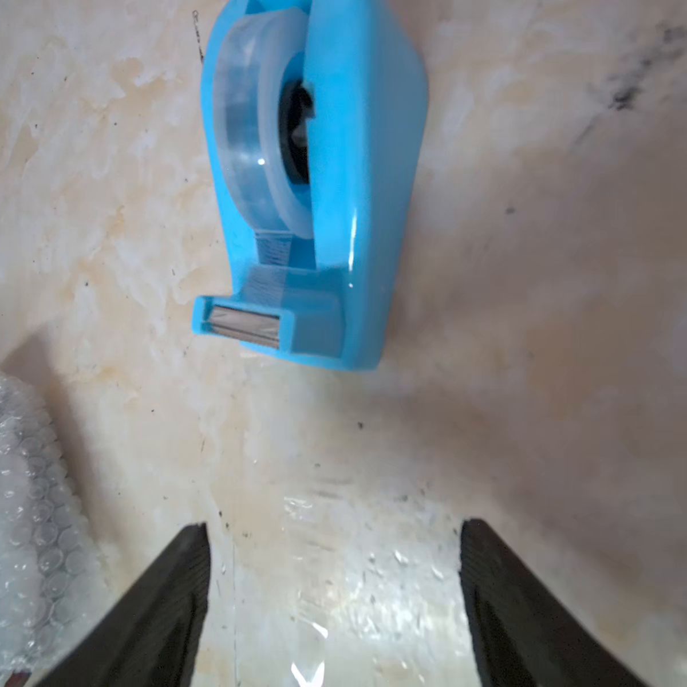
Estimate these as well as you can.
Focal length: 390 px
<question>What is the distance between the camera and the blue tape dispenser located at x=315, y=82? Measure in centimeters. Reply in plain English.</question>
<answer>9.5 centimetres or so.</answer>
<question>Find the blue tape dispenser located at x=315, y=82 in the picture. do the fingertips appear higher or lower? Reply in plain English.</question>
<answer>In the picture, the fingertips appear lower than the blue tape dispenser located at x=315, y=82.</answer>
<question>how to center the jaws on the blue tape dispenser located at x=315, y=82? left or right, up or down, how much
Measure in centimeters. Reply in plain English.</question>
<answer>Move the gripper 0.4 centimetres to the left and 9.8 centimetres up.</answer>
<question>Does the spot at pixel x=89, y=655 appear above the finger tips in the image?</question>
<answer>No.</answer>
